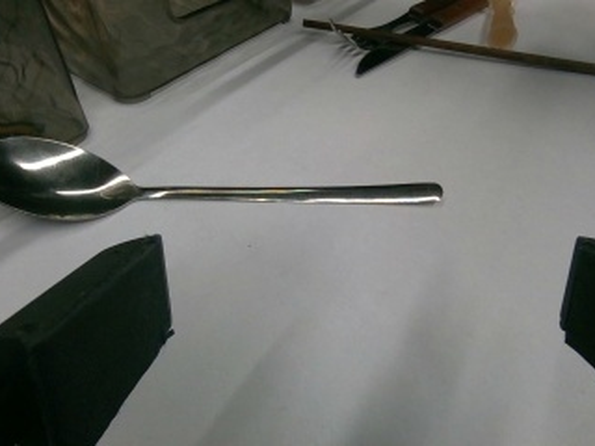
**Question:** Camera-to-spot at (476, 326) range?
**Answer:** around 14.8 cm

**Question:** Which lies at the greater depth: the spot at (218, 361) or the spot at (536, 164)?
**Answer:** the spot at (536, 164)

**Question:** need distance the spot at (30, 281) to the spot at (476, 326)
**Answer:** around 16.1 cm

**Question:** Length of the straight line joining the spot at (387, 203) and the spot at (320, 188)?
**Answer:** around 3.2 cm

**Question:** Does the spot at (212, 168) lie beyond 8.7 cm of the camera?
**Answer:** yep

